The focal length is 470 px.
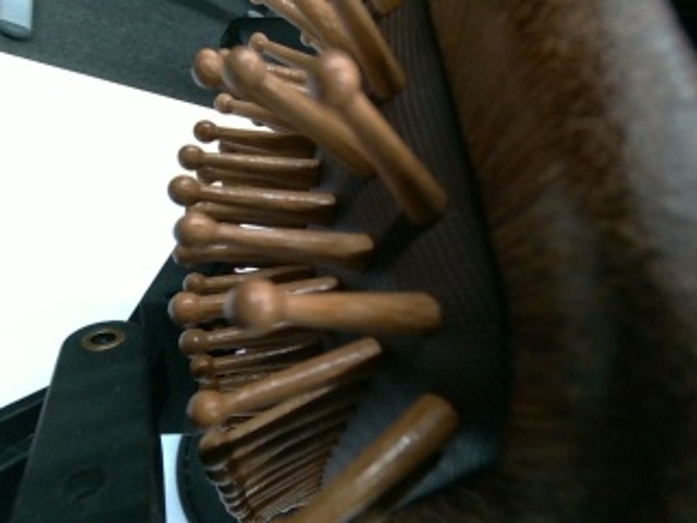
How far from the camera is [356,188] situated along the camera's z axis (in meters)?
0.077

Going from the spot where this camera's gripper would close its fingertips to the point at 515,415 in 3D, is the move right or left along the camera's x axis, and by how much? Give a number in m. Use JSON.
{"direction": "right", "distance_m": 0.019}

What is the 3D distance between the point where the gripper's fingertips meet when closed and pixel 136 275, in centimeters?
16.4

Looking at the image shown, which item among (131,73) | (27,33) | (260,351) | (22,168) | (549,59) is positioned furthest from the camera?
(131,73)

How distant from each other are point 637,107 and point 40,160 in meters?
0.269

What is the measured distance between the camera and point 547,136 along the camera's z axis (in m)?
0.050

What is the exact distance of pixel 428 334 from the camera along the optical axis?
63 mm

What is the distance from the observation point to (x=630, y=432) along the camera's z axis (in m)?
0.047

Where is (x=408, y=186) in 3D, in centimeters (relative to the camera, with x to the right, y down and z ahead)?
(0.8, -1.0, 6.2)

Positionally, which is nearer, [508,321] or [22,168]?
[508,321]

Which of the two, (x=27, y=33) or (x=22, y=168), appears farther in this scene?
(x=27, y=33)

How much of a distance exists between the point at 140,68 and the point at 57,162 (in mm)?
1169

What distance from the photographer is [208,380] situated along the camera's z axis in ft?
0.264

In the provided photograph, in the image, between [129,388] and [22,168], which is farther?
[22,168]

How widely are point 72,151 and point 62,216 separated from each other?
0.047 meters

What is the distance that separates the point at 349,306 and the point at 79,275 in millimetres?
201

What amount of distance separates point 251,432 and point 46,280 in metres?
0.182

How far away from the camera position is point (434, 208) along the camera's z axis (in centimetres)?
6.2

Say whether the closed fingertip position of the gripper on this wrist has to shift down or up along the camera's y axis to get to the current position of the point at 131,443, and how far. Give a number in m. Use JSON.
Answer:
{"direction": "down", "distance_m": 0.021}

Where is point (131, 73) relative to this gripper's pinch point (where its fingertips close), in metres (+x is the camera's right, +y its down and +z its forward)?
(-0.575, -0.502, 1.091)

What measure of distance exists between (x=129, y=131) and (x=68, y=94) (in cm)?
4.0

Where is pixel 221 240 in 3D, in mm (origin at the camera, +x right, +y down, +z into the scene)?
(-20, -3, 71)

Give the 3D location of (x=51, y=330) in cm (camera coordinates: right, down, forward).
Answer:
(-13.1, 3.0, 19.6)

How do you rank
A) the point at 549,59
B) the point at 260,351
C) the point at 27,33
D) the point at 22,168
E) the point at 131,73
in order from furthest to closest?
1. the point at 131,73
2. the point at 27,33
3. the point at 22,168
4. the point at 260,351
5. the point at 549,59

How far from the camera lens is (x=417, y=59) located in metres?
0.068

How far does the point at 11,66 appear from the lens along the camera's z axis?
25.2 centimetres

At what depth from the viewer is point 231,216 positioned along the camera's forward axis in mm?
83
